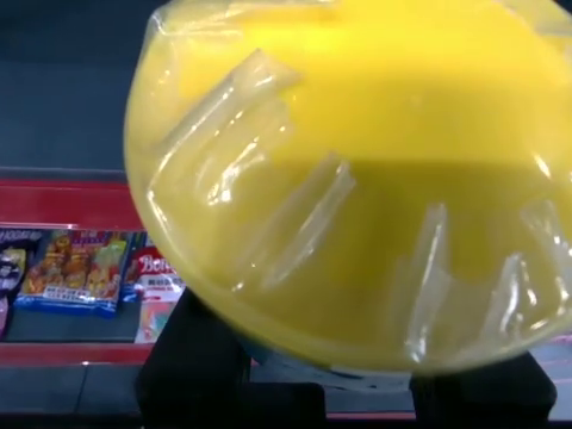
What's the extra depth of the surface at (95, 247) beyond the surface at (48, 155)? Roughly 37.5 cm farther from the camera.
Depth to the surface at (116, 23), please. Depth: 43.1 cm.
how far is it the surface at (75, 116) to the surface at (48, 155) Roughly 4.8 cm.
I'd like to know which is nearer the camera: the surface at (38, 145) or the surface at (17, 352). Looks like the surface at (38, 145).
